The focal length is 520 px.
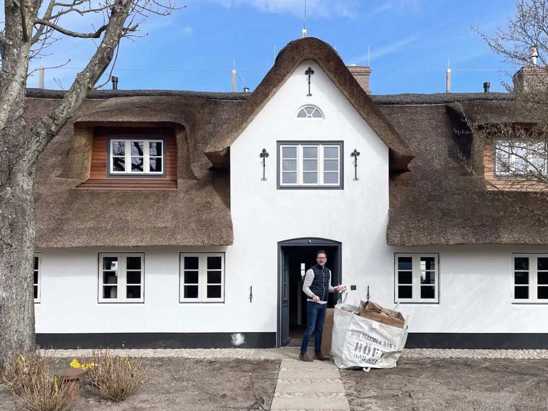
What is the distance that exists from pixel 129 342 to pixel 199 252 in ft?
7.26

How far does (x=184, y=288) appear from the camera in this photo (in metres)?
10.4

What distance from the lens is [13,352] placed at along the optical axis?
7.50m

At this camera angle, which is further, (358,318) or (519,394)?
(358,318)

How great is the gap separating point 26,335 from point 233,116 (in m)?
6.76

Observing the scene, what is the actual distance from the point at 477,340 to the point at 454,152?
3.98m

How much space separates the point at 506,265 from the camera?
10181mm

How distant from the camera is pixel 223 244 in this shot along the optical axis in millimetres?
9787

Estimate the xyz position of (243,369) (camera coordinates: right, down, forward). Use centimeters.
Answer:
(-48, 265, 844)

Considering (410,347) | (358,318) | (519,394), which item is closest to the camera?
(519,394)

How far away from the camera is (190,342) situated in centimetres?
1027

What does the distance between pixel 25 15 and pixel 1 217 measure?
9.47 ft

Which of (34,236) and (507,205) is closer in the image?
(34,236)

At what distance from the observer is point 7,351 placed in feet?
24.6

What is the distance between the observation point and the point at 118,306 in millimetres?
10300

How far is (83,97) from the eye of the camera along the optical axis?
800 cm

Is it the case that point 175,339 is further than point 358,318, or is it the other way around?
point 175,339

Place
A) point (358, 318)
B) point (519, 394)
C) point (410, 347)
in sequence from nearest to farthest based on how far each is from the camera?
1. point (519, 394)
2. point (358, 318)
3. point (410, 347)

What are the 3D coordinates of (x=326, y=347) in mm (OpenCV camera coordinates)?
(938, 2553, 9371)

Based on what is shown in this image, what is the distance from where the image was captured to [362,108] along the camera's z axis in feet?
33.5

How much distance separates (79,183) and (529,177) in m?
8.60

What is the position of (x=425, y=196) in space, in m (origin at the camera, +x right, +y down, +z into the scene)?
(3.00, -0.19, 10.31)

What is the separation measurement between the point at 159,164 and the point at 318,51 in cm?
419
